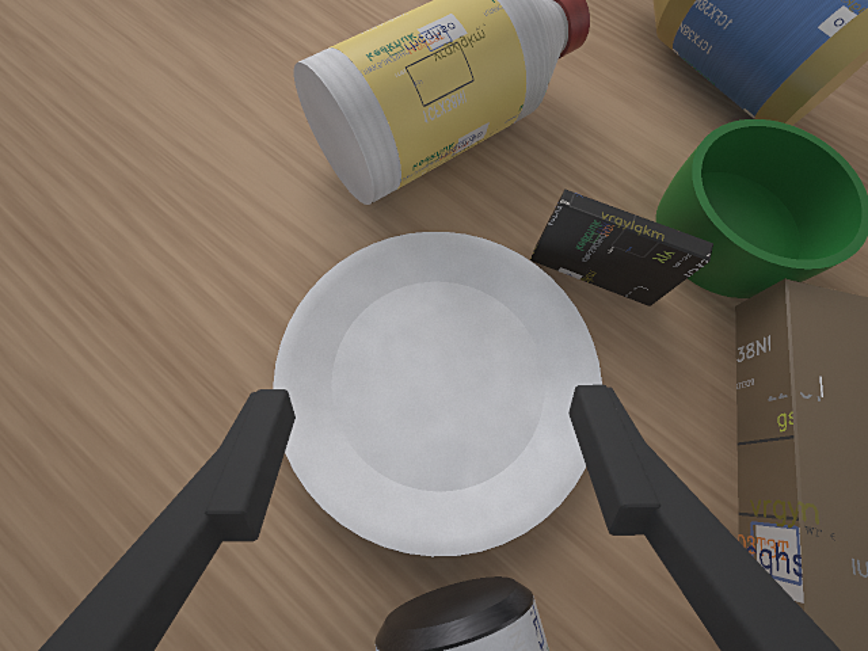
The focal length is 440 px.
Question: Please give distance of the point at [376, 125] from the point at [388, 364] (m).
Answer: Around 0.099 metres.

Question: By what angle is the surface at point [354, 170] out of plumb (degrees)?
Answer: Around 0°.

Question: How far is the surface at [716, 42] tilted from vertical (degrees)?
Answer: Around 2°.

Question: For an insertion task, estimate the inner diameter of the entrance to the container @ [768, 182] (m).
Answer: Around 0.071 metres.

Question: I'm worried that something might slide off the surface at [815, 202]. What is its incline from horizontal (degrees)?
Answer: Around 87°.

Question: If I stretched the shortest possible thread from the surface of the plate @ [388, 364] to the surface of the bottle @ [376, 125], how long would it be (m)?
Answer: Around 0.018 metres.

